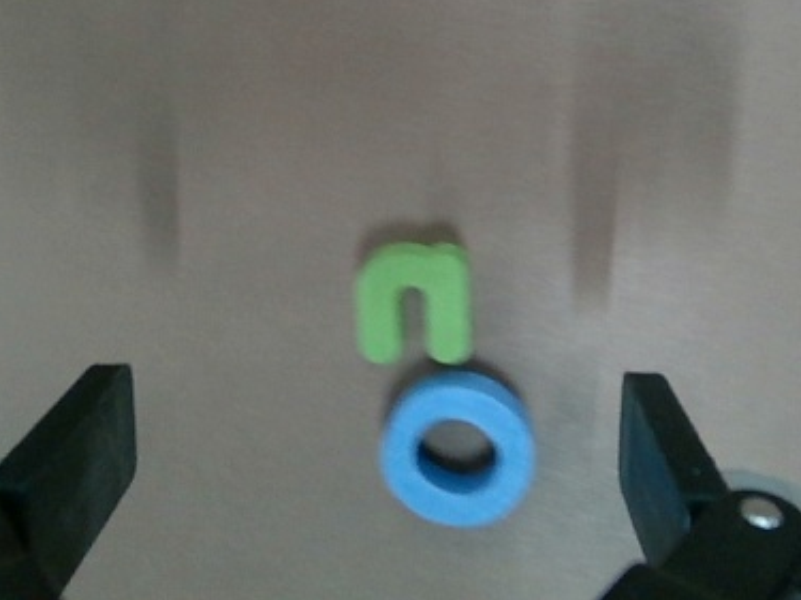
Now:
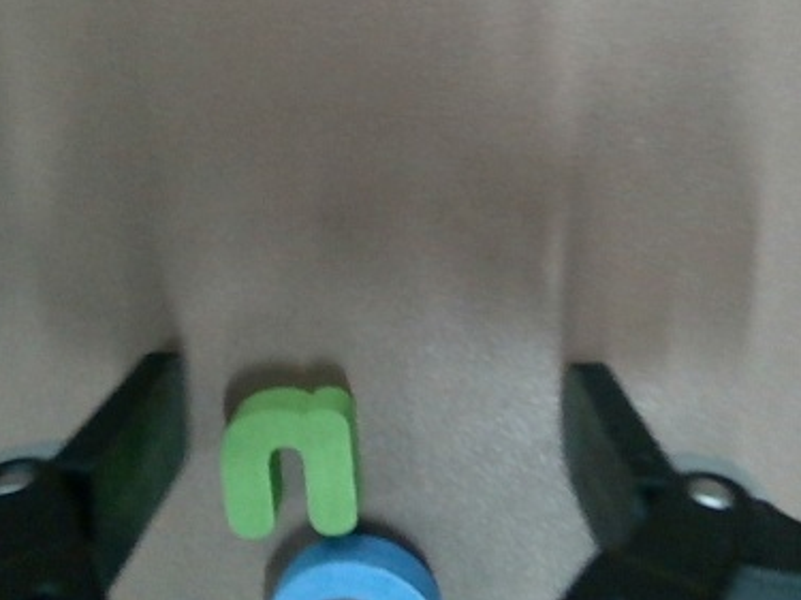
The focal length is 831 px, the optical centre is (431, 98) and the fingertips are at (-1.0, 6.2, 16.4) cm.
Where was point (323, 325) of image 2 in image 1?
[442, 191]
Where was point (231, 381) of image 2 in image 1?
[361, 235]
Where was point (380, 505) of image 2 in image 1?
[486, 344]
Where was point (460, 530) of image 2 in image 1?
[551, 372]
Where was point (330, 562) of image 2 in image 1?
[443, 387]
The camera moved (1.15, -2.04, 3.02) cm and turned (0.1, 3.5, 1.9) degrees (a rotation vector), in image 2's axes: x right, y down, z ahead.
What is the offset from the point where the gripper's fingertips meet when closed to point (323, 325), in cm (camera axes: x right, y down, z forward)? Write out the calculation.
In image 1: (442, 191)
Lens distortion: small
Without the rotation = (442, 191) rotated by (-0.1, -3.5, -1.9) degrees = (394, 193)
Disparity in y = 193 - 325 = -132 px
Pixels from centre = 193 - 98 = 95 px
Depth = (focal length * move down - pixels from centre * move ahead) / disparity = (831 * (-2.04) - 95 * 3.02) / (-132) = (-1695.24 - 286.9) / (-132) = -1982.14 / (-132) = 15.0 cm
Right of the camera = (x - centre x) * depth / focal length = (323 - 431) * 15.0 / 831 = -1.9 cm
Down from the camera = (y - centre y) * depth / focal length = (325 - 98) * 15.0 / 831 = 4.1 cm
Offset = (right, down, depth) - fingertips = (-1.9, 4.1, 15.0) - (-1.0, 6.2, 16.4) = (-0.9, -2.1, -1.4) cm
Would closing now pinch that exact spot? no
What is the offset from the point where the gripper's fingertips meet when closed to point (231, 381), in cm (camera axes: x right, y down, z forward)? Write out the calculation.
In image 1: (361, 235)
Lens distortion: small
Without the rotation = (361, 235) rotated by (-0.1, -3.5, -1.9) degrees = (314, 241)
Disparity in y = 241 - 381 = -140 px
Pixels from centre = 241 - 98 = 143 px
Depth = (focal length * move down - pixels from centre * move ahead) / disparity = (831 * (-2.04) - 143 * 3.02) / (-140) = (-1695.24 - 431.86) / (-140) = -2127.1 / (-140) = 15.2 cm
Right of the camera = (x - centre x) * depth / focal length = (231 - 431) * 15.2 / 831 = -3.7 cm
Down from the camera = (y - centre y) * depth / focal length = (381 - 98) * 15.2 / 831 = 5.2 cm
Offset = (right, down, depth) - fingertips = (-3.7, 5.2, 15.2) - (-1.0, 6.2, 16.4) = (-2.7, -1.0, -1.2) cm
Would closing now pinch that exact spot? maybe
